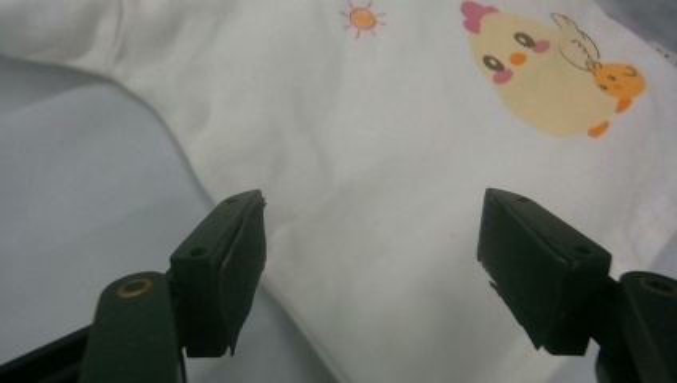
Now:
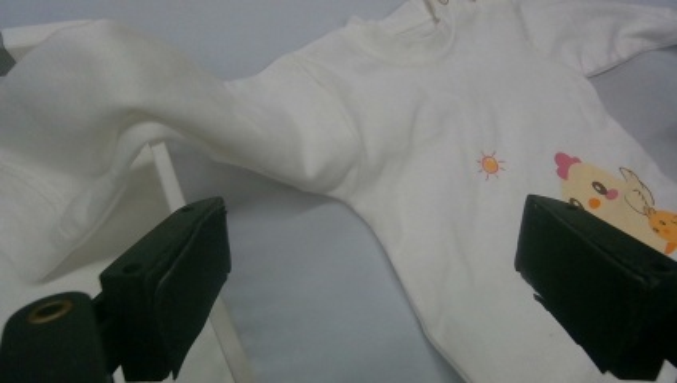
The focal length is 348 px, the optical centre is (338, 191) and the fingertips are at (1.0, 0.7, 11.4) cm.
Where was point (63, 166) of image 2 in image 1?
out of view
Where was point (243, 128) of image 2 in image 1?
out of view
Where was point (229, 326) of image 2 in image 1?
out of view
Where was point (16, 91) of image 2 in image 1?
out of view
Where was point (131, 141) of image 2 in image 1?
out of view
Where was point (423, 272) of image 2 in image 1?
[241, 165]
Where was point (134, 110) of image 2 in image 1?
out of view
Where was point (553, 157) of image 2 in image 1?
[458, 6]
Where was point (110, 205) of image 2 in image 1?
out of view
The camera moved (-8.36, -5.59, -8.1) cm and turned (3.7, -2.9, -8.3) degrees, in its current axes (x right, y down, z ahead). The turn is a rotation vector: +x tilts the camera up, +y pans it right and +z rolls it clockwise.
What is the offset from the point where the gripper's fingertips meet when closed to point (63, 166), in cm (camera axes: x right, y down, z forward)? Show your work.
Same point in image 1: out of view, so can't triangulate
Depth ≈ 18.8 cm
Right of the camera ≈ -15.1 cm
Down from the camera ≈ -1.4 cm
From the fingertips = (right, down, depth) - fingertips = (-15.1, -1.4, 18.8) - (1.0, 0.7, 11.4) = (-16.1, -2.1, 7.4) cm
Between the fingers? no
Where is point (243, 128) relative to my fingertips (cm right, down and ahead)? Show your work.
Same point in image 1: out of view, so can't triangulate
Depth ≈ 16.6 cm
Right of the camera = (x - centre x) × depth / focal length = (243 - 338) × 16.6 / 348 = -4.5 cm
Down from the camera = (y - centre y) × depth / focal length = (128 - 191) × 16.6 / 348 = -3.0 cm
From the fingertips = (right, down, depth) - fingertips = (-4.5, -3.0, 16.6) - (1.0, 0.7, 11.4) = (-5.5, -3.7, 5.2) cm
Between the fingers? no
